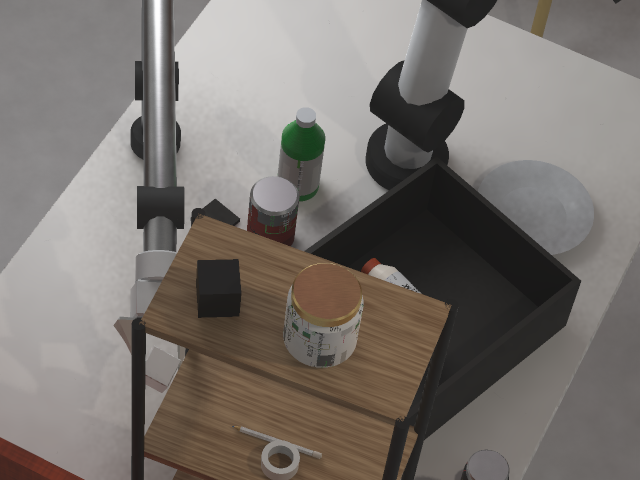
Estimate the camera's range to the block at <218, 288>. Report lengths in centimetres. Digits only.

204

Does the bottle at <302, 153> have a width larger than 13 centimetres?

no

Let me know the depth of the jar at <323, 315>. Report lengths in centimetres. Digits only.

197

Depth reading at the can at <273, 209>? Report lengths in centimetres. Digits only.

275

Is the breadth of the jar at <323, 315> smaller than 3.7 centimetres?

no

